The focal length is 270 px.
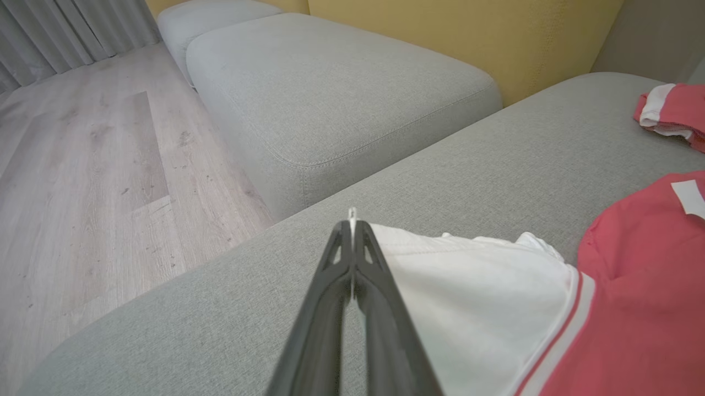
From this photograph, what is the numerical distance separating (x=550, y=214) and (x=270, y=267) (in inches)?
11.45

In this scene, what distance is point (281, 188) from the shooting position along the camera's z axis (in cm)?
48.9

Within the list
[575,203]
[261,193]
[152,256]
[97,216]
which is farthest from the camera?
[97,216]

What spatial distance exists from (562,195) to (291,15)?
1.246 metres

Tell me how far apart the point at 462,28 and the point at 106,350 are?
0.881 m

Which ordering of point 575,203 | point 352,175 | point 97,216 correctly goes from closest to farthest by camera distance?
point 575,203
point 352,175
point 97,216

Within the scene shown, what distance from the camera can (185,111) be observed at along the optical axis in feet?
4.569

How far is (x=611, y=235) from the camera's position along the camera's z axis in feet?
0.766

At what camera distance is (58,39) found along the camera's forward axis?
6.845ft

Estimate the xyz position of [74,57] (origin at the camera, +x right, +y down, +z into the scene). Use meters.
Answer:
(-2.441, -1.342, 2.204)

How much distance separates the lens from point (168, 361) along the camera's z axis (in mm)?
221

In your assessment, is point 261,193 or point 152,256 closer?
point 261,193

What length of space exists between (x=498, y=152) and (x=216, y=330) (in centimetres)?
38.2

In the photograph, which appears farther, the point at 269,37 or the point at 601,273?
the point at 269,37

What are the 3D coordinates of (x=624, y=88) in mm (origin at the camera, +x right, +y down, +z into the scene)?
(486, -217, 451)

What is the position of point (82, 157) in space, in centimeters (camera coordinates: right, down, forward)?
(-124.2, -24.4, 118.5)

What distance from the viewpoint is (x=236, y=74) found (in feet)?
2.308

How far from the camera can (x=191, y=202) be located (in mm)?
911

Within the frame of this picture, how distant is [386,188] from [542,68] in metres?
0.534

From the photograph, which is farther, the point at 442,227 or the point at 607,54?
the point at 607,54

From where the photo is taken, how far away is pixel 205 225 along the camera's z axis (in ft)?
2.742

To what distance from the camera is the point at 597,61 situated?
678mm

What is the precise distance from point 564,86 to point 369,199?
476 millimetres
